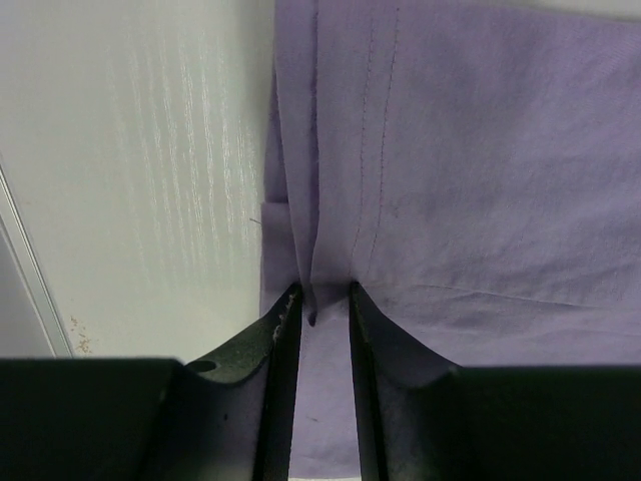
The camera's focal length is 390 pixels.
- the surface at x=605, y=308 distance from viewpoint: 6 in.
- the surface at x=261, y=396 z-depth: 3 in.
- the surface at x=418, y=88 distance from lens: 5 in.
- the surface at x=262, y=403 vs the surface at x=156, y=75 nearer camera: The surface at x=262, y=403.
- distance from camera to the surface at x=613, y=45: 4 in.
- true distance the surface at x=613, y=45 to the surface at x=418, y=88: 2 in.
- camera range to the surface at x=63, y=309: 7 in.
